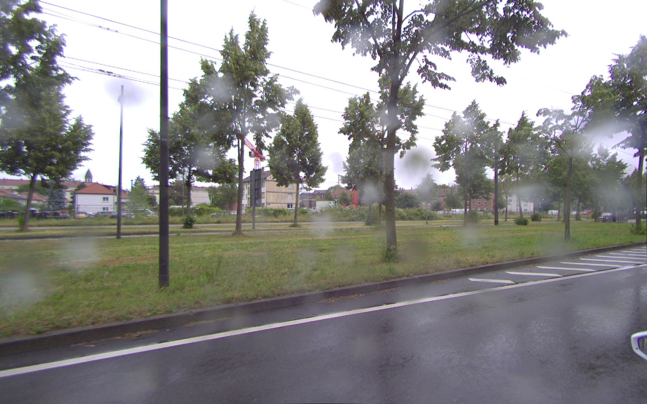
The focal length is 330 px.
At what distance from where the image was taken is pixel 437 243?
12897mm

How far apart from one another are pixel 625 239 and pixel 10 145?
111 feet

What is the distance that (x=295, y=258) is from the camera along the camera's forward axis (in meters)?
9.30

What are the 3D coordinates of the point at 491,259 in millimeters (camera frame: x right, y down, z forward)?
(4259, 1365, 8559)

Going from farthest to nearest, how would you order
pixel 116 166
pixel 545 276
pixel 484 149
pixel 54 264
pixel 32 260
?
1. pixel 484 149
2. pixel 116 166
3. pixel 32 260
4. pixel 54 264
5. pixel 545 276

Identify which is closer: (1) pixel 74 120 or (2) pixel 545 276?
(2) pixel 545 276

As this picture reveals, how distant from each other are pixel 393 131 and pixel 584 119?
404 inches

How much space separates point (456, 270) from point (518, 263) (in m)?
2.56

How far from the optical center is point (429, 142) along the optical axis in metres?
29.4

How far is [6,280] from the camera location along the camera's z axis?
262 inches

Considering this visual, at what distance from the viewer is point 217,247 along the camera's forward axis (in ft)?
40.0

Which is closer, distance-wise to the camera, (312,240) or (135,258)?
(135,258)

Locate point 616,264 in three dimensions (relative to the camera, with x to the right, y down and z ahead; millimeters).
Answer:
(7973, 1588, 9110)

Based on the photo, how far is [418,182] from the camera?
147ft

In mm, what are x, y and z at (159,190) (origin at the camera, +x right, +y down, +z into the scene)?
(-2519, -207, 5033)

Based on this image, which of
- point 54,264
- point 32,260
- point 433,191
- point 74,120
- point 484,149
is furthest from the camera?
point 433,191

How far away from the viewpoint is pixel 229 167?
91.1 ft

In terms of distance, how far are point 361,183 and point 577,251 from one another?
87.3ft

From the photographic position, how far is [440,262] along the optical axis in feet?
26.9

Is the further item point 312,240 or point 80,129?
point 80,129

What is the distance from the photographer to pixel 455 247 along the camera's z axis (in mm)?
10800

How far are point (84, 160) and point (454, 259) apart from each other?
87.1ft

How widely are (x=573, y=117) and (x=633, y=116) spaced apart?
8.29 meters
